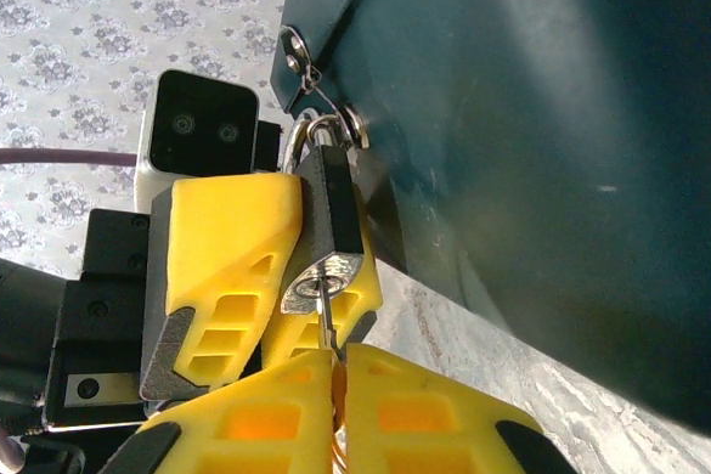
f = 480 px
To be level with the key @ x=326, y=320, the gripper must still advance 1.6 cm.
In the left-right direction, the key @ x=326, y=320 is displaced from the claw by 0.3 cm left.
